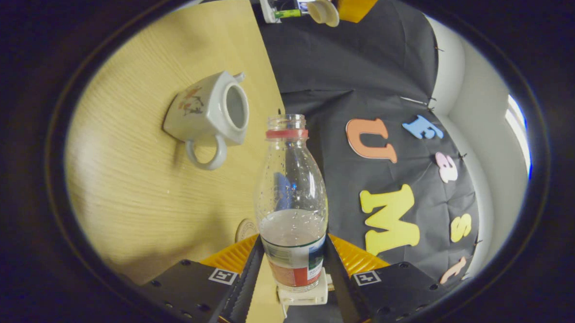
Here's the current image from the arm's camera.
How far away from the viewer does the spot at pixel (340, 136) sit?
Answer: 30.0 inches
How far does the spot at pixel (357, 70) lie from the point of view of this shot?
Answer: 30.6 inches
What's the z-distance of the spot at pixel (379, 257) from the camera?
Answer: 17.3 inches
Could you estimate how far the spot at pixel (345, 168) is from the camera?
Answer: 26.4 inches
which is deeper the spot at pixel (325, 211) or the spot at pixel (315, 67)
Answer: The spot at pixel (315, 67)
